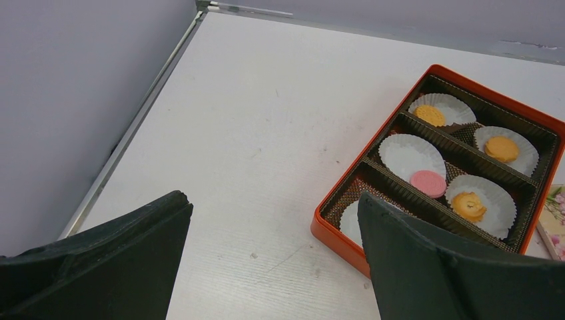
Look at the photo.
Reading the picture upward from its lower edge, which comes last, the paper cup at x=499, y=217 or the yellow cookie at x=426, y=113?
Answer: the yellow cookie
To drag a selection box from the center of the paper cup at x=499, y=217 to the center of the yellow cookie at x=426, y=113 in top-origin pixel coordinates, would the y displacement be negative or positive?
Answer: negative
A person stands in front of the camera, facing it. Which of their hands, right or left, is farther from the paper cup at x=499, y=217?
Answer: right
Would the NumPy slice img[:, img.shape[1] // 2:] include the yellow cookie at x=426, y=113?
Answer: yes
